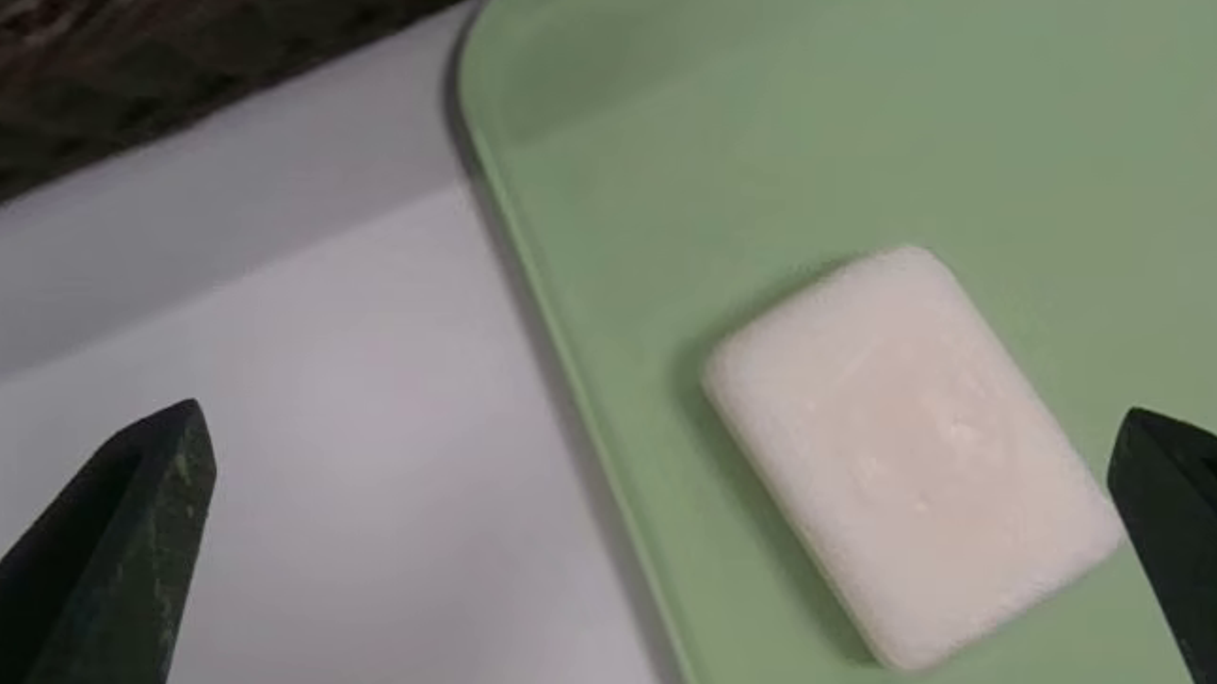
[request] Suppose two grippers wait at opposite side edges of the image. Which one, left or right, has the longer reach to the white soap bar?
A) left
B) right
[reply] A
[request] Which way should the camera turn, right or left, for the green tray near (x=1165, y=51) to still be visible after whatever is at the centre of the current view has left the frame?
A) right
B) left
[reply] A
